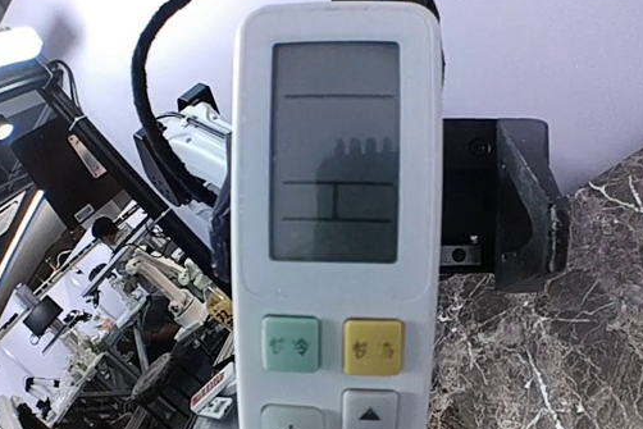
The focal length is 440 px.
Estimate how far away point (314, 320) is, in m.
0.071
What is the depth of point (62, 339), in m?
2.945
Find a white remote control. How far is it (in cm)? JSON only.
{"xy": [337, 177], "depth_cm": 6.8}
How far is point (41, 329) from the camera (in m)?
2.938
